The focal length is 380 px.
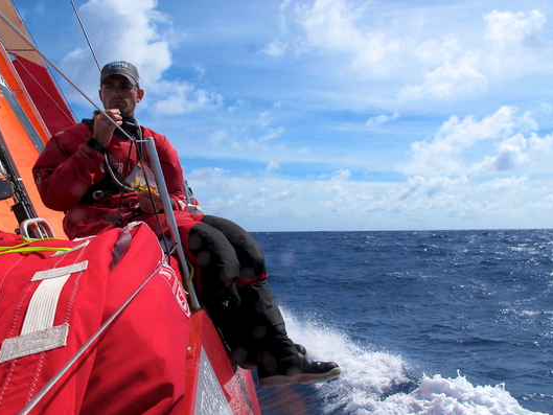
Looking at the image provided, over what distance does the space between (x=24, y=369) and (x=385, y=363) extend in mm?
5103

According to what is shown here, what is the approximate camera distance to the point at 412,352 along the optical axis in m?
5.58

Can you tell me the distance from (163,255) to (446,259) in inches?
724

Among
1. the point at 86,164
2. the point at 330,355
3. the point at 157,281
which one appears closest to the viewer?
the point at 157,281

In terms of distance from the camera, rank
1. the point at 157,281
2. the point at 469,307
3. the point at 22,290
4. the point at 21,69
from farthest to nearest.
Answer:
the point at 469,307
the point at 21,69
the point at 157,281
the point at 22,290

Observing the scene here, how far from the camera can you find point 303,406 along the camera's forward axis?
3.97 meters

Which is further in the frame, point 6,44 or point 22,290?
point 6,44

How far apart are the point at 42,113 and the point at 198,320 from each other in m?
6.77

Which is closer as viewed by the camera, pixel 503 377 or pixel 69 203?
pixel 69 203

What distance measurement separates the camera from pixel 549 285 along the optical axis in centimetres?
1086

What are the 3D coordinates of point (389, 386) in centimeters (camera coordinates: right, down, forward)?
(127, 202, 431)

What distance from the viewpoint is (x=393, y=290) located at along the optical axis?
10484 millimetres

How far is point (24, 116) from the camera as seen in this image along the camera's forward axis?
492 cm

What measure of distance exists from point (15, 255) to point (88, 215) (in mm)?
716

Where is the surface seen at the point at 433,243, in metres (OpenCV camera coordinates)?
(12.08, 2.74, 29.48)

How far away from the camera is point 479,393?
13.0ft

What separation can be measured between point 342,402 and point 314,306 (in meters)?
4.63

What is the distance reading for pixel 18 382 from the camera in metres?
0.63

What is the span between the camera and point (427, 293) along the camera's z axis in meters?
9.96

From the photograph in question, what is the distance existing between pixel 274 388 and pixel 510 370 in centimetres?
303

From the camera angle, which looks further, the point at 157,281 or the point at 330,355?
the point at 330,355

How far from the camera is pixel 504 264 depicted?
1512 centimetres

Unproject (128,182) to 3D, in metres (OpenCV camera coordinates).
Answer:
(-0.70, -0.12, 1.78)
